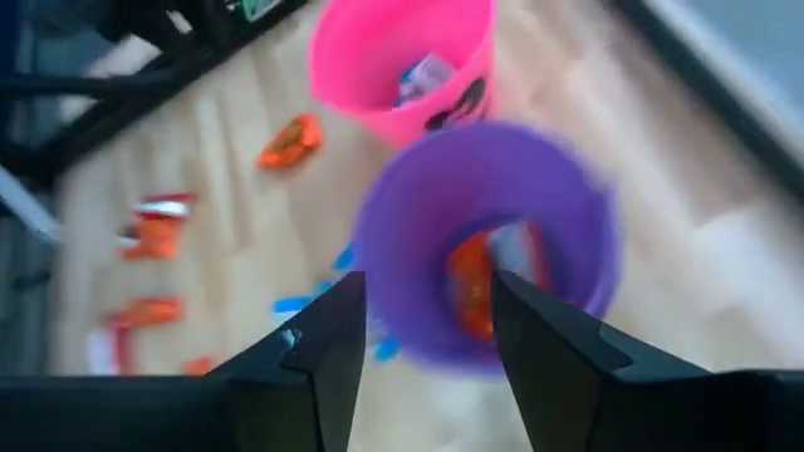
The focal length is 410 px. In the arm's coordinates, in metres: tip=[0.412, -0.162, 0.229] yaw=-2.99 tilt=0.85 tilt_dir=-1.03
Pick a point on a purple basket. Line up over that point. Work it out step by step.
Purple basket: pixel (489, 251)
Spot straight below the gripper: (536, 361)
Error right in the image ~ -0.022 m
Error up in the image ~ 0.079 m
Image right, in the arm's axes = (cos(yaw), sin(yaw)) = (cos(-2.99), sin(-2.99)) = (-0.989, -0.151)
Image up, in the arm's axes = (-sin(yaw), cos(yaw)) = (0.151, -0.989)
Move = error right * image right + error up * image up = -0.022 * (-0.989, -0.151) + 0.079 * (0.151, -0.989) = (0.034, -0.075) m
Goal = tip + move = (0.412, -0.162) + (0.034, -0.075) = (0.446, -0.237) m
Distance to move = sqrt(0.034**2 + (-0.075)**2) = 0.082 m
Lined up to begin with (within 0.02 m)? 0.082 >= 0.02, so no
